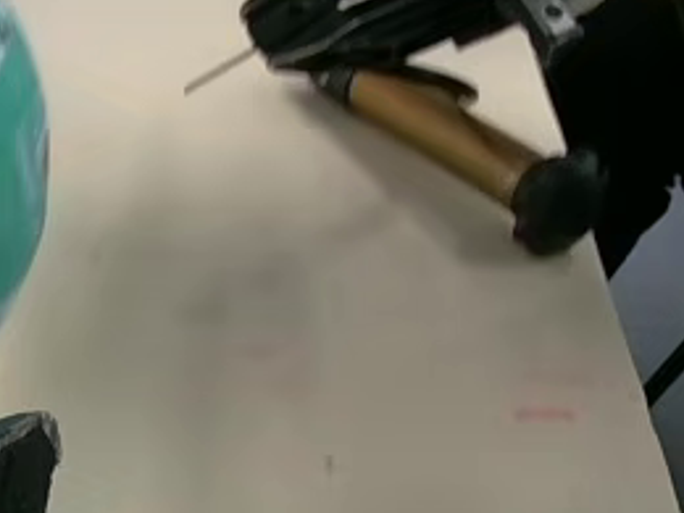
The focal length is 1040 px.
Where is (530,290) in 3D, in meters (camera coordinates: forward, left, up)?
(0.402, -0.072, -0.013)

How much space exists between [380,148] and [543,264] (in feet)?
0.34

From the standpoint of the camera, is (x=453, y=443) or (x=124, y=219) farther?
(x=124, y=219)

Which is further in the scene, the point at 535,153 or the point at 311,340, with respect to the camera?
the point at 535,153

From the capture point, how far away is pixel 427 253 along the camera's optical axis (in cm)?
41.6

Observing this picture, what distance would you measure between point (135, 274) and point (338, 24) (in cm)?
12.0

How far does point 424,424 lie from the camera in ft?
1.09

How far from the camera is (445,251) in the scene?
1.375 feet

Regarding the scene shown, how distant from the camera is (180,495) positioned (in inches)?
11.57

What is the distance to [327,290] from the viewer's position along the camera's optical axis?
1.272 feet

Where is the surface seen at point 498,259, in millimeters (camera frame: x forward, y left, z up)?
(419, -63, -1)

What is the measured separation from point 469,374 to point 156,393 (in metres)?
0.11

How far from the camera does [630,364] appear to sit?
37.1cm

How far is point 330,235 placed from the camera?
42.0cm

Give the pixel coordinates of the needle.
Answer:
[222, 69]

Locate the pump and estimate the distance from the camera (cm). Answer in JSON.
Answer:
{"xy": [459, 146], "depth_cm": 45.4}

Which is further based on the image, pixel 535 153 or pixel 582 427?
pixel 535 153

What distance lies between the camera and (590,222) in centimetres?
41.2

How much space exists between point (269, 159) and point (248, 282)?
3.81 inches
